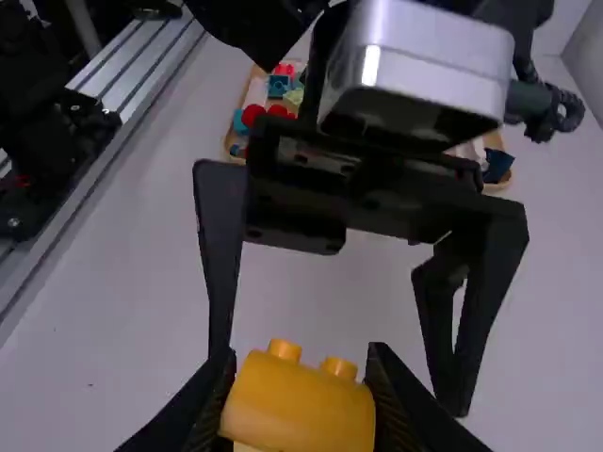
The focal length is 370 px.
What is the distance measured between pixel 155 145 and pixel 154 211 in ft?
0.40

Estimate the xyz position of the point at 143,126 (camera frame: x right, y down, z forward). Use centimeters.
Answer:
(-22.4, -14.6, 51.7)

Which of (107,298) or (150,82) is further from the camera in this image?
(150,82)

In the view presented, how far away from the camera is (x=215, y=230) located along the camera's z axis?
126mm

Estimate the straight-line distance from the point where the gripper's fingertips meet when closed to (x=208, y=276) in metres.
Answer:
0.05

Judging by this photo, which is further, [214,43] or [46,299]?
[214,43]

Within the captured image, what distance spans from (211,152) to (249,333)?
0.26m

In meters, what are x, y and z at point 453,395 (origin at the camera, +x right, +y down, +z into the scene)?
(0.059, 0.064, 0.142)

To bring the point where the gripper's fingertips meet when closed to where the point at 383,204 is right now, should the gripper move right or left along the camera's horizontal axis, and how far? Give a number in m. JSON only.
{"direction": "right", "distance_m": 0.032}

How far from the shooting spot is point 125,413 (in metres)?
0.30

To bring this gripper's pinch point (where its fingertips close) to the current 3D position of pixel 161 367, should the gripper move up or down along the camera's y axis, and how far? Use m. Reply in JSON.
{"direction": "down", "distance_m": 0.085}

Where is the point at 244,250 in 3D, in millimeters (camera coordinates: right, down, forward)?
(-63, 22, 400)

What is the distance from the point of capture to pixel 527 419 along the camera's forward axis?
0.31 meters

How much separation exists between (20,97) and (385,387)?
1.191ft

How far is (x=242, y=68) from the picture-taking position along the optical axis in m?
0.63

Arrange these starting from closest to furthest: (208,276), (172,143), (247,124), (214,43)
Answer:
(208,276) → (247,124) → (172,143) → (214,43)

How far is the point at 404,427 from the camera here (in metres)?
0.07

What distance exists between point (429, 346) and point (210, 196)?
11.7 cm

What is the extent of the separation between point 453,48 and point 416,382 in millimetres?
74

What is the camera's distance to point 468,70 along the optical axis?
0.282 ft

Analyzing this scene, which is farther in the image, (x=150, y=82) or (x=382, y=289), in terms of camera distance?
(x=150, y=82)

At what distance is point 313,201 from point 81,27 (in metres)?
1.22

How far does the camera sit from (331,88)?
10.3cm

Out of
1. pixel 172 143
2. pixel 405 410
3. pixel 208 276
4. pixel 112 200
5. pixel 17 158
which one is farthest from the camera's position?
pixel 172 143

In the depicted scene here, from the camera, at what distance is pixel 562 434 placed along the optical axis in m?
0.30

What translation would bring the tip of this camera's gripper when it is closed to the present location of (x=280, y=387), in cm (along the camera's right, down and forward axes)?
(-0.6, 0.0, -1.3)

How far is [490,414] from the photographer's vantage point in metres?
0.31
